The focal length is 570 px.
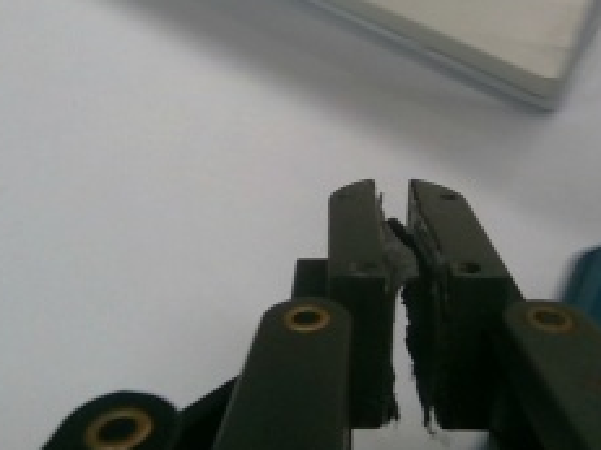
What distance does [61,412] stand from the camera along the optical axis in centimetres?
17.5

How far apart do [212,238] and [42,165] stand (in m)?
0.076

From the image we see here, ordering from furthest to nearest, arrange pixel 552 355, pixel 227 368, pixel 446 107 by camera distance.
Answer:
pixel 446 107 → pixel 227 368 → pixel 552 355

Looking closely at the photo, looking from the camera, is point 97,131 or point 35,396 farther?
point 97,131

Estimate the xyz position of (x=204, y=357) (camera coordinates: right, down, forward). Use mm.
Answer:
(-29, 40, 177)

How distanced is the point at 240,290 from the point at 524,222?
0.096m

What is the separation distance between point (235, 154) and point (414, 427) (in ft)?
0.369

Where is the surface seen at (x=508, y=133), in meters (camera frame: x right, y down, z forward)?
(0.076, -0.033, 0.200)

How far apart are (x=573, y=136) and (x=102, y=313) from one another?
173 millimetres

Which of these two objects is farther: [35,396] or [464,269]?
[35,396]

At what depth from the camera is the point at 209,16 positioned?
24.6 centimetres

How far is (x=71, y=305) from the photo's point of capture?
191mm

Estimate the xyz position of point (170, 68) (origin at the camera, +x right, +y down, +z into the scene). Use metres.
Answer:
(-0.053, -0.064, 0.234)

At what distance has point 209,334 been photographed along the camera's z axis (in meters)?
0.180

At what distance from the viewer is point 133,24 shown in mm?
250

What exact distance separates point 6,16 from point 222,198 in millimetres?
148

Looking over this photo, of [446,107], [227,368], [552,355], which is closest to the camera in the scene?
[552,355]

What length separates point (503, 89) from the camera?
20.5 centimetres

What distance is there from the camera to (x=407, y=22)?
21.2 cm

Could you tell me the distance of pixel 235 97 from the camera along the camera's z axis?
0.223 metres

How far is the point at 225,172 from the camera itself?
20.8 cm

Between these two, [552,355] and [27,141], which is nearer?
[552,355]

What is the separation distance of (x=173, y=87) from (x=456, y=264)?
0.585ft
